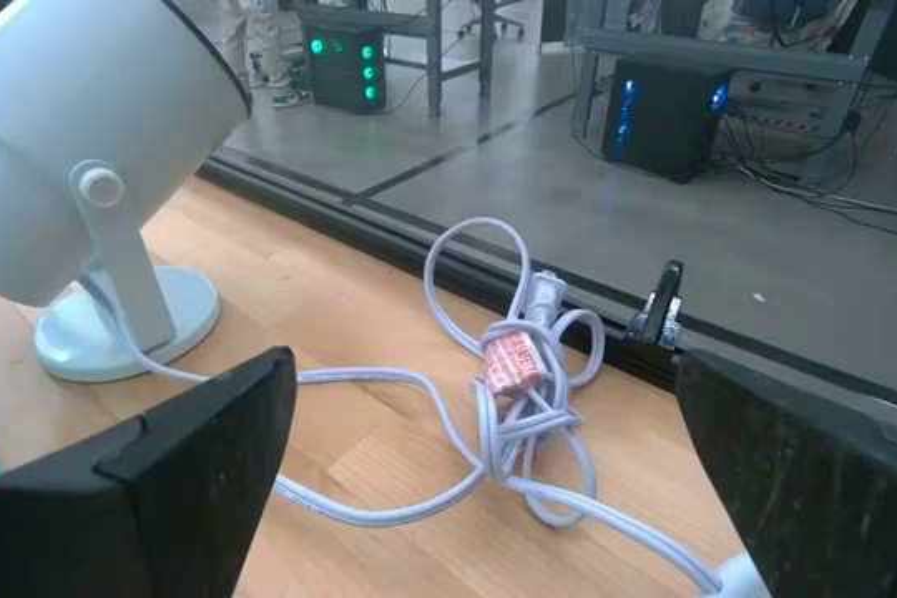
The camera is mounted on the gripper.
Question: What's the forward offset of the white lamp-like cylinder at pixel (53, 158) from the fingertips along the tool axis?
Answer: 14.6 cm

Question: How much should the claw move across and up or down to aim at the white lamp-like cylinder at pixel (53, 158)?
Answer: left by 17.9 cm; up by 3.2 cm

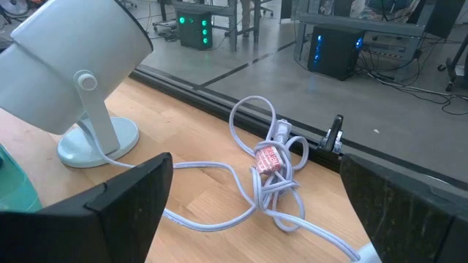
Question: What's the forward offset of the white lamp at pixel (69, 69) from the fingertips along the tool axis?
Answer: 14.7 cm

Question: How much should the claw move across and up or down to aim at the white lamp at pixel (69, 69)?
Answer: left by 17.6 cm; up by 3.1 cm

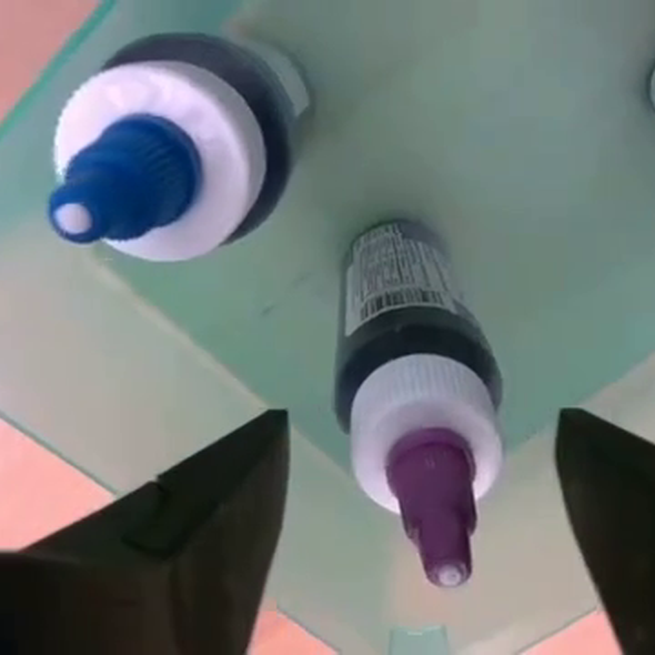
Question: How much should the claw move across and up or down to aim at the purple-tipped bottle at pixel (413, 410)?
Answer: left by 0.3 cm; up by 1.0 cm

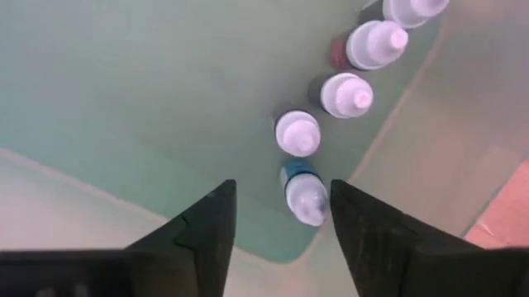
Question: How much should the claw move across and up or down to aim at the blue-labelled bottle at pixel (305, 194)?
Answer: right by 0.6 cm; up by 0.1 cm

